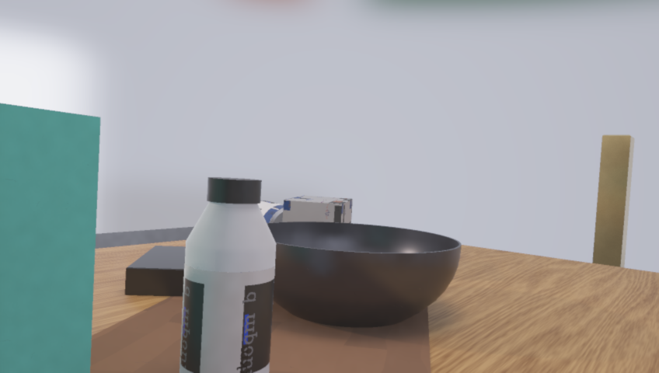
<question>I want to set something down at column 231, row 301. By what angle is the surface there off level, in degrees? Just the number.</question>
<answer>90</answer>
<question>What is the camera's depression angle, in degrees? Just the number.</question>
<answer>2</answer>
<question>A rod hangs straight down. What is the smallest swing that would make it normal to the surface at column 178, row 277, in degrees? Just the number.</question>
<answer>90</answer>
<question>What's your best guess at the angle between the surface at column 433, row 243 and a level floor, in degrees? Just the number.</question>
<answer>85</answer>
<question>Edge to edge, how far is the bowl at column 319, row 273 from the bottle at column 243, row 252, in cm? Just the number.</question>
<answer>6.8</answer>
